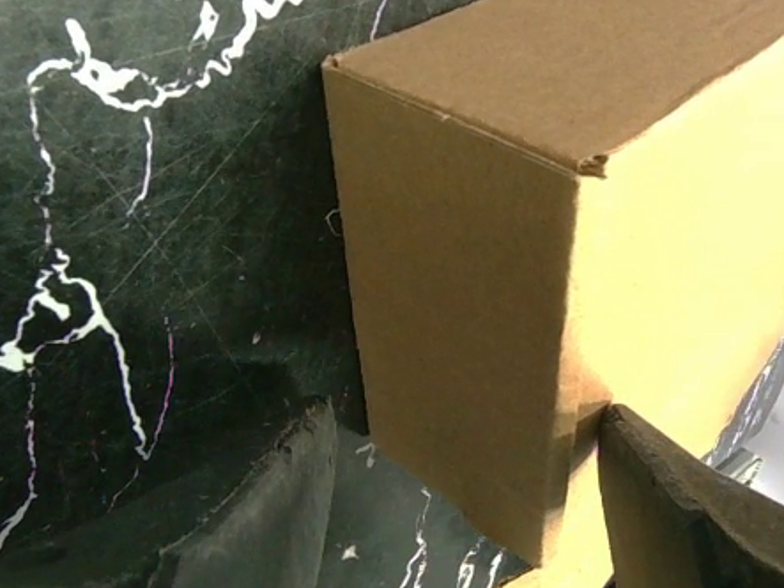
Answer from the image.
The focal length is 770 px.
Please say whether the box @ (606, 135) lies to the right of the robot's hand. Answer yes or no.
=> yes
